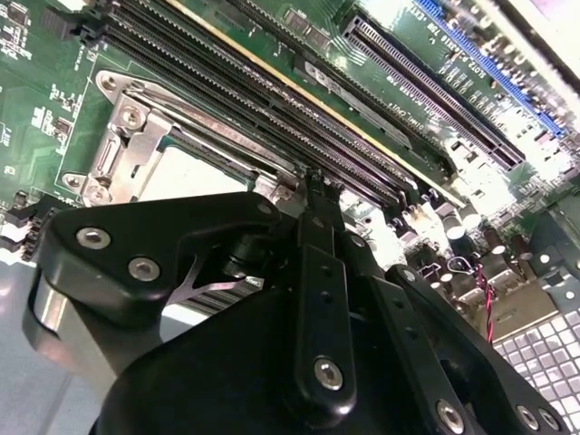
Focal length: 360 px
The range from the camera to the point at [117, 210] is 84 mm.
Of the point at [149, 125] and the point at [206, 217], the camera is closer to the point at [206, 217].
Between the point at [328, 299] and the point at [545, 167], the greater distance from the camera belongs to the point at [545, 167].
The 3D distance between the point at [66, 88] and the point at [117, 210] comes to 82 mm.
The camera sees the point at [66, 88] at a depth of 135 mm.
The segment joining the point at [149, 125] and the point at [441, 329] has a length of 123 mm.
